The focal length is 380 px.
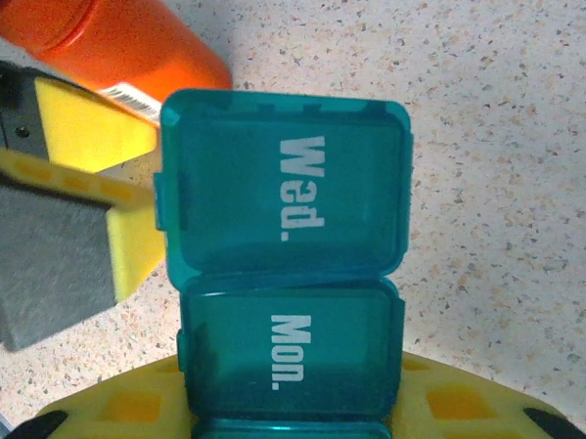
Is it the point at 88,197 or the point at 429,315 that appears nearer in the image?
the point at 88,197

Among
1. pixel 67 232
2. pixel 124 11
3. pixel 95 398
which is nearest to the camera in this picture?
pixel 95 398

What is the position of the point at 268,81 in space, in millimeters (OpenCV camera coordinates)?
(-13, -75, 211)

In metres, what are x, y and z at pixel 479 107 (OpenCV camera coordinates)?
(0.080, -0.048, 0.164)

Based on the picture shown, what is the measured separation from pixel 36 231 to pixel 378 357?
0.096 meters

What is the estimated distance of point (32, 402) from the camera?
0.240 metres

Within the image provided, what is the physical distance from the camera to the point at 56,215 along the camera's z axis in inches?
4.13

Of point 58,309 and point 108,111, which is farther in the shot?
point 108,111

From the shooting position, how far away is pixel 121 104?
181mm

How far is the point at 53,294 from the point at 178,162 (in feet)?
0.256

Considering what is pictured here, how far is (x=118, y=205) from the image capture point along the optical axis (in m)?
0.116

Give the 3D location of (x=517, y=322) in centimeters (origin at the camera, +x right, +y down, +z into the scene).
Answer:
(8.5, 3.9, 14.5)

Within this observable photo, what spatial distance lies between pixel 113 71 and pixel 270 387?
14.1 cm

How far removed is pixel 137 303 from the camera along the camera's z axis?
22.0 centimetres

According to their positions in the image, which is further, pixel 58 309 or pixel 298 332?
pixel 58 309

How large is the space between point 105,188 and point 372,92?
0.128m

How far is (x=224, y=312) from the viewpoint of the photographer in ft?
0.221

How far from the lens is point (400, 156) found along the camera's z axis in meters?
0.066

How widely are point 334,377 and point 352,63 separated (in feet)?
0.541

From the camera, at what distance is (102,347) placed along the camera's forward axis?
0.225 metres

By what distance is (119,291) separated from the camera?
12.5 cm

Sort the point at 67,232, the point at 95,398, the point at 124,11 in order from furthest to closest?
the point at 124,11 → the point at 67,232 → the point at 95,398

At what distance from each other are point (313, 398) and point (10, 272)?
0.092 m
